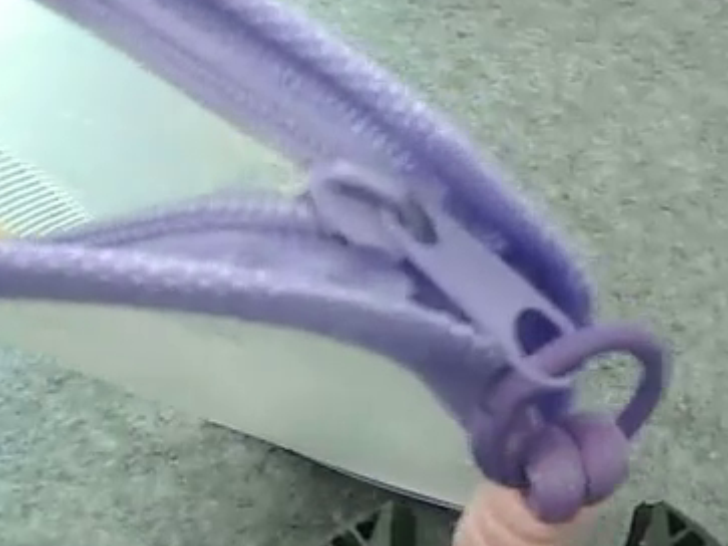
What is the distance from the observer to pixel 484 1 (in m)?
0.41

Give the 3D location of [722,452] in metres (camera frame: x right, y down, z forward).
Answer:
(0.109, 0.054, 0.262)

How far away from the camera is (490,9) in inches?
15.88

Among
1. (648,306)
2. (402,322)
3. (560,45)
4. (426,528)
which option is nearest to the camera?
(402,322)

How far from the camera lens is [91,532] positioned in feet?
0.85

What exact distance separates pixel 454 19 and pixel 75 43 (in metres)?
0.15

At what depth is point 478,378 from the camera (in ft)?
0.35

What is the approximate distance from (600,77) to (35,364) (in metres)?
0.24

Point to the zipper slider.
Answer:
(430, 245)

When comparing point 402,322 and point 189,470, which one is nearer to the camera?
point 402,322

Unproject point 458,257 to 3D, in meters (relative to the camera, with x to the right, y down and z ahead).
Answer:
(0.011, -0.002, 0.103)

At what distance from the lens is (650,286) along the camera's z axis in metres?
0.30

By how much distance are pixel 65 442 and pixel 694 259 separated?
0.700ft

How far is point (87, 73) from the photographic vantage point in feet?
1.24

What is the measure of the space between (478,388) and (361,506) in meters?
0.16

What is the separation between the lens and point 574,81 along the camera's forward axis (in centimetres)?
37.2

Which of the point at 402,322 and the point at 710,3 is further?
the point at 710,3

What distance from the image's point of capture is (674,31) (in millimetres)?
393
